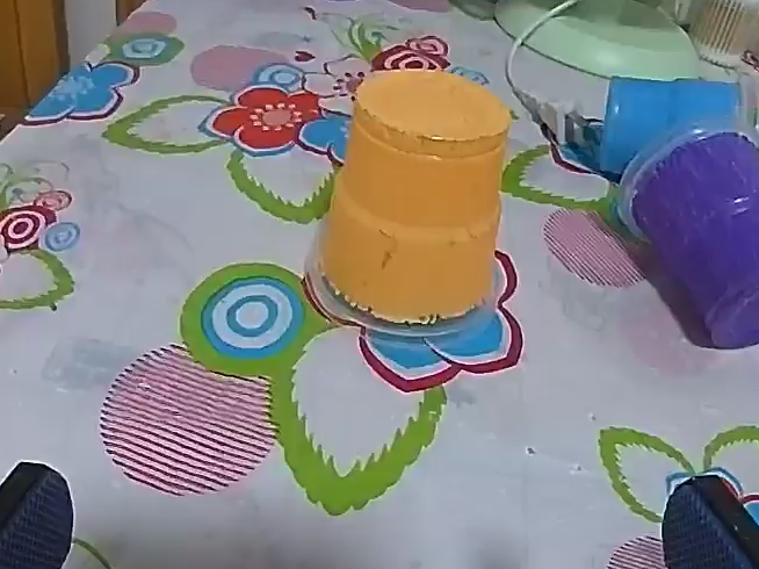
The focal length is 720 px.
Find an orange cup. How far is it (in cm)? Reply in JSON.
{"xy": [414, 211], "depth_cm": 23.3}
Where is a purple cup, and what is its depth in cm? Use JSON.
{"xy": [699, 195], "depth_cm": 27.0}
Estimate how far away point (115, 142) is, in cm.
34.5
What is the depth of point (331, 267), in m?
0.262
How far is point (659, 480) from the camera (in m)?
0.223
